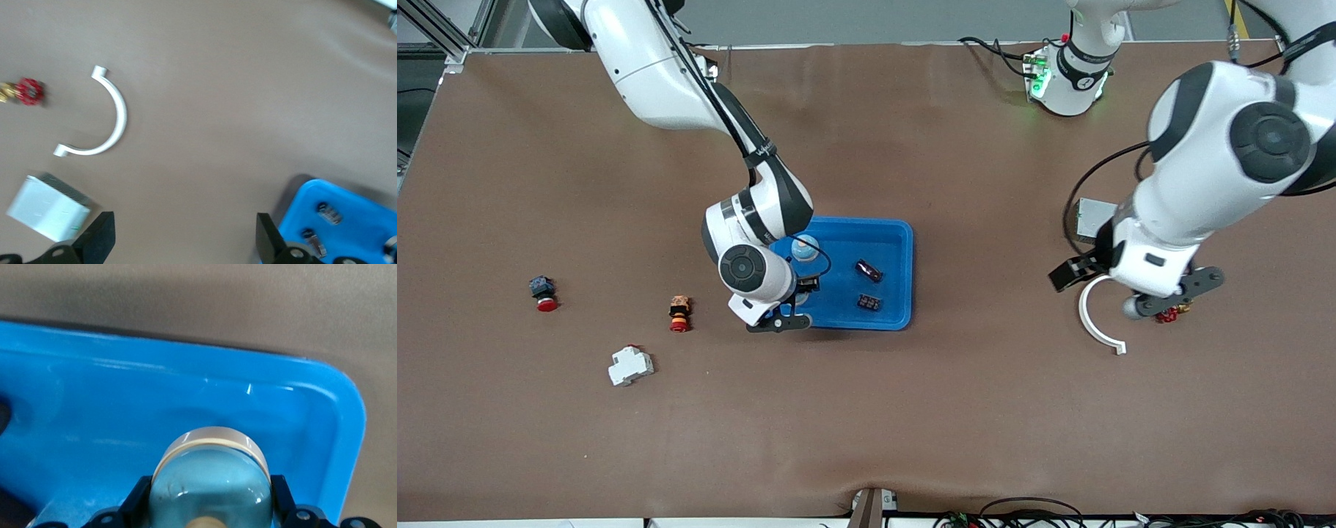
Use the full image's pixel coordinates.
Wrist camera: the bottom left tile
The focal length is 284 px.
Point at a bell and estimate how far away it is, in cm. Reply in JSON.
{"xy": [210, 488], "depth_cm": 11.5}
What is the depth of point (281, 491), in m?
0.135
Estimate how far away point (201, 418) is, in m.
0.182
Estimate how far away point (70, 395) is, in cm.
18.3
